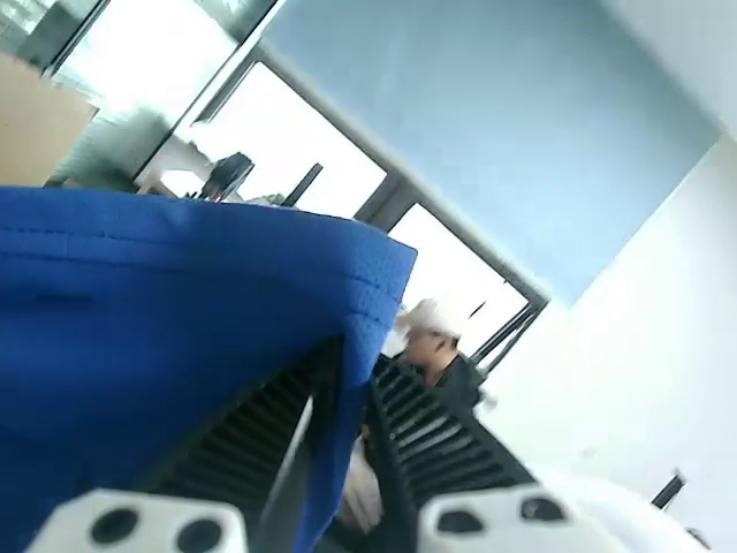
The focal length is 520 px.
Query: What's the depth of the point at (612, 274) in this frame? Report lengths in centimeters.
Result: 253.1
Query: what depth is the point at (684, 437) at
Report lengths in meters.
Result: 2.643
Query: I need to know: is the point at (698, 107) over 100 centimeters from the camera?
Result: Yes
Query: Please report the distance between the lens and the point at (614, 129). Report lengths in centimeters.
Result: 234.5
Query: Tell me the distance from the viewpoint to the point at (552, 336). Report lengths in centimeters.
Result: 260.5
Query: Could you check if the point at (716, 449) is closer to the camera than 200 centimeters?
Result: No
